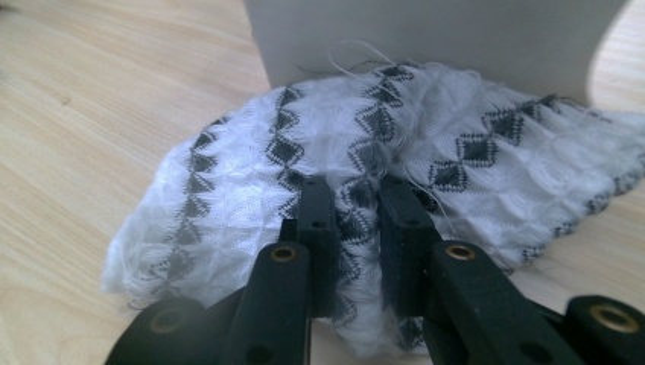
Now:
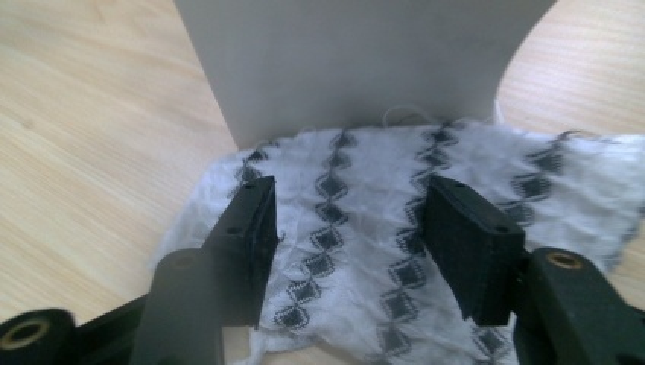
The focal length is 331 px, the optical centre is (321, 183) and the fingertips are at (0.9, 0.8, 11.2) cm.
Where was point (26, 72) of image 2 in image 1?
[62, 48]
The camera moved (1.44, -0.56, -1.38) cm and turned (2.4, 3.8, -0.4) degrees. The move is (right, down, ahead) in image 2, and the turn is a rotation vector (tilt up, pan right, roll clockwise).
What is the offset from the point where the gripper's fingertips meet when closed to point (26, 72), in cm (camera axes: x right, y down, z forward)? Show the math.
In image 1: (62, 48)
Lens distortion: small
Corrected for the turn = (62, 48) rotated by (-2.4, -3.8, 0.4) degrees = (30, 55)
Shift in y = 55 - 72 = -17 px
Pixels from centre = 55 - 183 = -128 px
Depth = (focal length * move down - pixels from centre * move ahead) / shift = (331 * (-0.56) - (-128) * (-1.38)) / (-17) = (-185.36 - 176.64) / (-17) = -362 / (-17) = 21.3 cm
Right of the camera = (x - centre x) * depth / focal length = (26 - 321) * 21.3 / 331 = -19.0 cm
Down from the camera = (y - centre y) * depth / focal length = (72 - 183) * 21.3 / 331 = -7.1 cm
Offset = (right, down, depth) - fingertips = (-19.0, -7.1, 21.3) - (0.9, 0.8, 11.2) = (-19.9, -7.9, 10.1) cm
Between the fingers? no
